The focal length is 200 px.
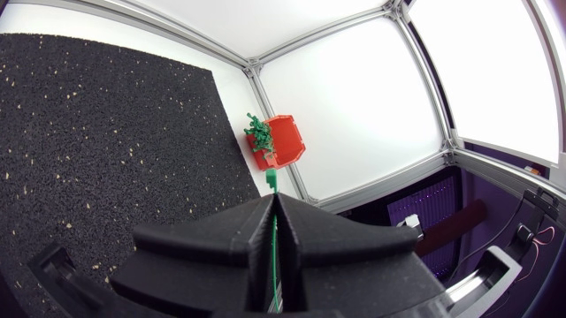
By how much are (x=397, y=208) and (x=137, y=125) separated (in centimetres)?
295.0

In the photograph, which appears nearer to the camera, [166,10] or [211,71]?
[166,10]

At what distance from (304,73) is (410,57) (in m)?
0.51

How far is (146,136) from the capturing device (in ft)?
0.85

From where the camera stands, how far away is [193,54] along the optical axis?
0.49 metres

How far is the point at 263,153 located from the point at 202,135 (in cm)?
23.0

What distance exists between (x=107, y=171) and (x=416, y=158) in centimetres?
101.4

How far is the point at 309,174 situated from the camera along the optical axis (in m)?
0.90

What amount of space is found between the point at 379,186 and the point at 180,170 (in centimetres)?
78.9

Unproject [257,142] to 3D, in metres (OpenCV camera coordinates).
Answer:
(-0.042, -0.004, 0.500)

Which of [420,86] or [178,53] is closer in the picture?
[178,53]

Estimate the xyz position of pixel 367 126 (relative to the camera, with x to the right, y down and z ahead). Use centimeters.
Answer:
(39.7, -7.4, 79.3)

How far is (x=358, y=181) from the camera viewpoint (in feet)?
2.74

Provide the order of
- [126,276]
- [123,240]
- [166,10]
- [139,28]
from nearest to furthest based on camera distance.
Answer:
[126,276] < [123,240] < [139,28] < [166,10]

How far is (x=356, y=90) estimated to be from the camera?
78.5cm

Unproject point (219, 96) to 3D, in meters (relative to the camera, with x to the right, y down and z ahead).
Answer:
(-0.151, -0.130, 0.526)

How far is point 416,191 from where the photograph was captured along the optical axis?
2.17m

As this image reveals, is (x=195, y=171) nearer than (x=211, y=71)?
Yes

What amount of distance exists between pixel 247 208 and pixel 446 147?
986mm

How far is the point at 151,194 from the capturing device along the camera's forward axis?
23.3 centimetres

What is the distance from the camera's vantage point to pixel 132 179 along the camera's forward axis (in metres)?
0.21

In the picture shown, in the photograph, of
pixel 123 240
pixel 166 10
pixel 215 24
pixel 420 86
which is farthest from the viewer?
pixel 420 86

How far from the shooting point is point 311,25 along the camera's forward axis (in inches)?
28.51
